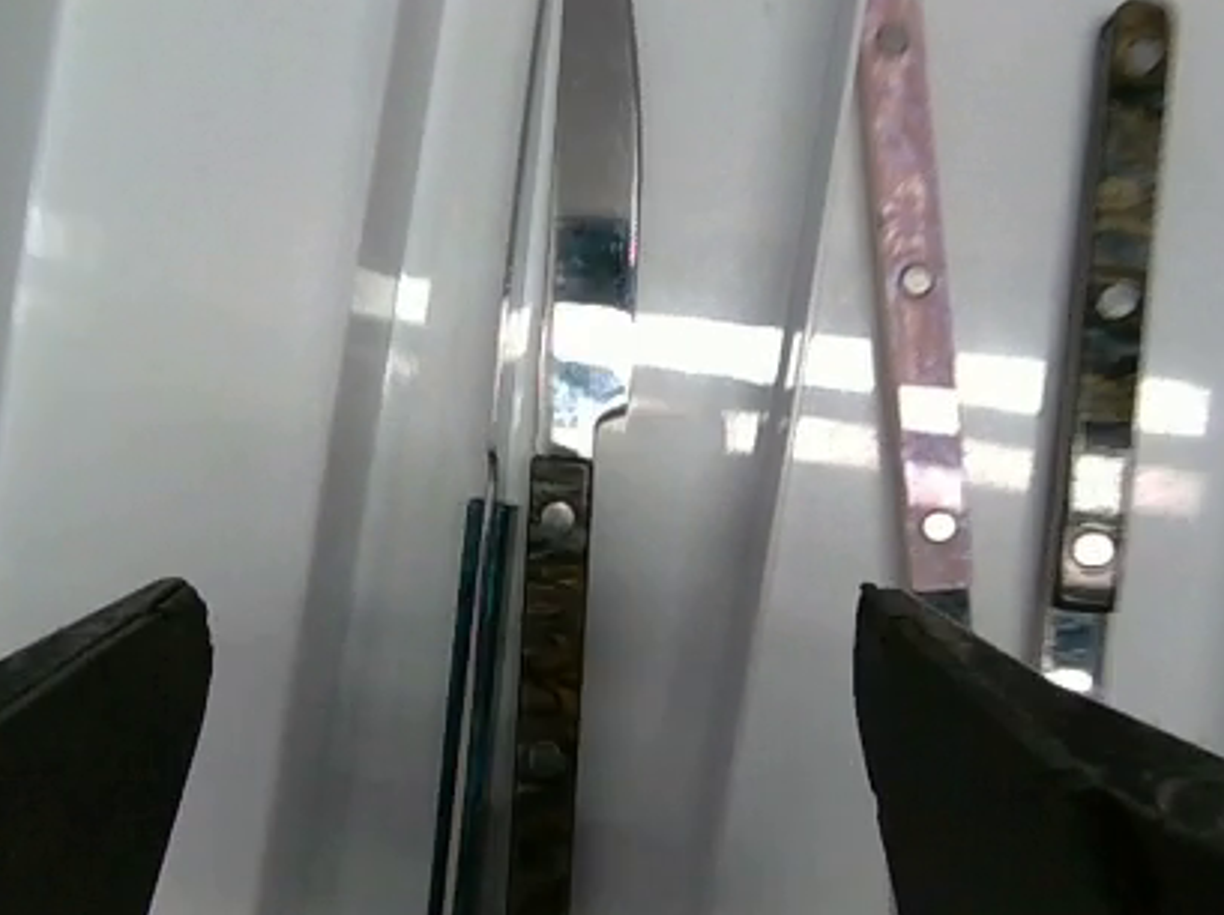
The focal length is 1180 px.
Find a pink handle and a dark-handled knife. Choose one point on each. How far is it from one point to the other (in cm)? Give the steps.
Pink handle: pixel (920, 321), depth ~ 22.4 cm
Dark-handled knife: pixel (597, 142), depth ~ 23.1 cm
Difference across the image ~ 7.1 cm
Depth difference = 23.1 - 22.4 = 0.7 cm
Total distance = sqrt(difference across the image**2 + depth difference**2) = sqrt(7.1**2 + 0.7**2) = 7.1 cm
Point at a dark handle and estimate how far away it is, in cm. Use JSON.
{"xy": [1105, 321], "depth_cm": 21.8}
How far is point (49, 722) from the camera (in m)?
0.106
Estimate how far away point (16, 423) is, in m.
0.242
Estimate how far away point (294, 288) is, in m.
0.237
